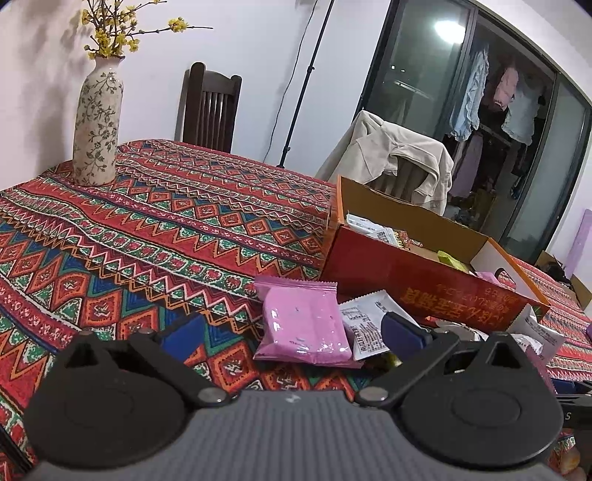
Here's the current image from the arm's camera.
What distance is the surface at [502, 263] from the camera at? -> About 38 centimeters.
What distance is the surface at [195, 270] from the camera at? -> About 24 centimeters.
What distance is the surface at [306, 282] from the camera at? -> About 24 centimeters.
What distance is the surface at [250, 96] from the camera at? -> About 118 centimeters.
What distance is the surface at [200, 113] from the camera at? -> About 76 centimeters.
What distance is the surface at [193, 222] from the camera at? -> About 31 centimeters.
